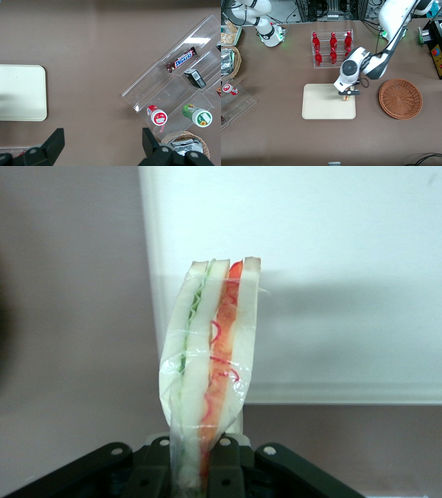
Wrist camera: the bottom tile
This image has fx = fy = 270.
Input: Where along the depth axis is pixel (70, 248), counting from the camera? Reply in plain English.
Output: As far as I can tell, pixel (70, 248) is 25.7 centimeters from the camera.
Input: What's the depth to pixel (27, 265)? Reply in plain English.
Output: The distance between the lens and pixel (27, 265) is 26.5 centimeters.
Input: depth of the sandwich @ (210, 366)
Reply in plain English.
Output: The image puts the sandwich @ (210, 366) at a depth of 12.7 centimeters.
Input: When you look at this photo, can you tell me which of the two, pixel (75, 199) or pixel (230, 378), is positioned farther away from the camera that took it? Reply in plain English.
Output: Out of pixel (75, 199) and pixel (230, 378), the one further from the camera is pixel (75, 199).
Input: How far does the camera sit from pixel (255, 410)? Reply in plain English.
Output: Pixel (255, 410) sits 30.1 centimeters from the camera.
